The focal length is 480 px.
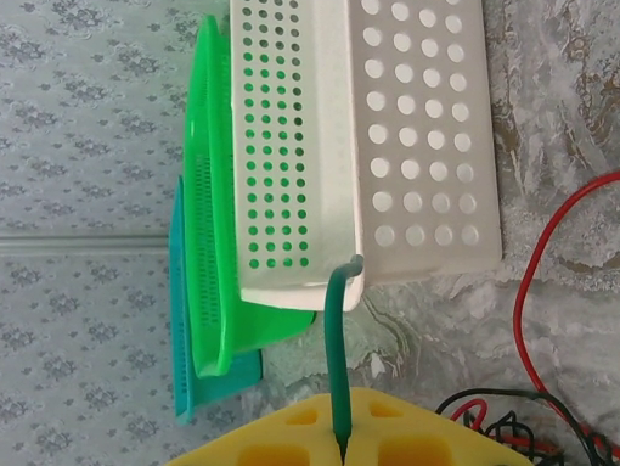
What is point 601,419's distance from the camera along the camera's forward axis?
175 millimetres

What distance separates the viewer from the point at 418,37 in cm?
21.5

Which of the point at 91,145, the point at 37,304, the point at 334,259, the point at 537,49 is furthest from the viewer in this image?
the point at 37,304

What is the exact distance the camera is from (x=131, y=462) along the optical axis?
77.5 cm

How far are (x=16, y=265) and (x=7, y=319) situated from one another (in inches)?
4.05

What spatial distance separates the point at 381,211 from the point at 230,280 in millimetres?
234

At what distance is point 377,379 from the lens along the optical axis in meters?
0.350

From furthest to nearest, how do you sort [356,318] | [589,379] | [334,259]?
[334,259] > [356,318] > [589,379]

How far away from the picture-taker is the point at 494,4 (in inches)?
9.04

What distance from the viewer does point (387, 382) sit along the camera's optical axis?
0.335 m

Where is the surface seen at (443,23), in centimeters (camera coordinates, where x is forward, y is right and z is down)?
(22.1, 6.3, -9.9)

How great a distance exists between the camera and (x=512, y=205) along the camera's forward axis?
0.219m

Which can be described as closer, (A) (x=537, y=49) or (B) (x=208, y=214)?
(A) (x=537, y=49)

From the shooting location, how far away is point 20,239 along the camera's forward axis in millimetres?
893

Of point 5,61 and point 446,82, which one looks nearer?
point 446,82

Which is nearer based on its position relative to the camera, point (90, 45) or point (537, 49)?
point (537, 49)

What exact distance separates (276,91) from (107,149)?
0.411 meters

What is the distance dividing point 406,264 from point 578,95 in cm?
9.7

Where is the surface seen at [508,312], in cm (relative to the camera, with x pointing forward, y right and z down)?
(22.1, 9.5, 3.8)

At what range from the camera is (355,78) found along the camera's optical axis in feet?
0.642

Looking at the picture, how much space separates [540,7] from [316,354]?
1.176 ft

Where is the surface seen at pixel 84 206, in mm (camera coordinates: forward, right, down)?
(862, -399, -47)

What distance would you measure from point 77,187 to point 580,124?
80.5 cm
